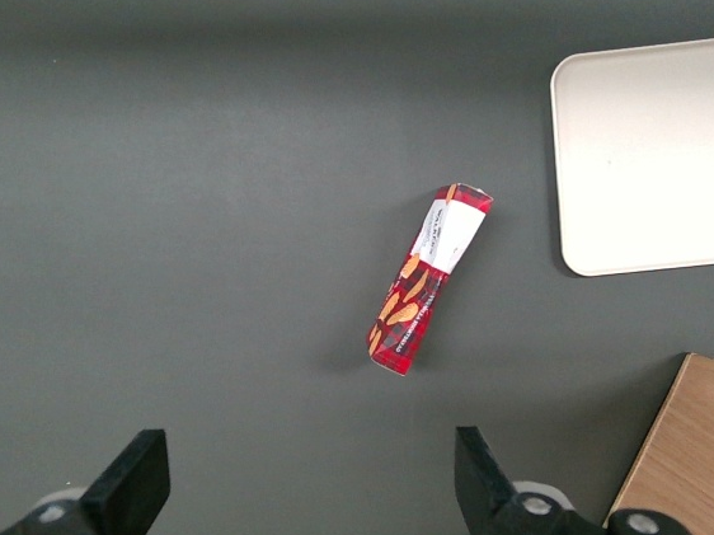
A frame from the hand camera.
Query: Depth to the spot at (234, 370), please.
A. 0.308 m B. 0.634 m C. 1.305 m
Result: B
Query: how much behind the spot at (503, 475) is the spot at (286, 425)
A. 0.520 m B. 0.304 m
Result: A
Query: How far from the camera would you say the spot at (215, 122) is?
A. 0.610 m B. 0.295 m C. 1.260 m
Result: A
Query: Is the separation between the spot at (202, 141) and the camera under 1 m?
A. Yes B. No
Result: A
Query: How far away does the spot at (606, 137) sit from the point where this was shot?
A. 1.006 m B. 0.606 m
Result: B
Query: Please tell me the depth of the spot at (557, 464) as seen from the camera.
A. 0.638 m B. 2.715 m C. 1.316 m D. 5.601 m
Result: A
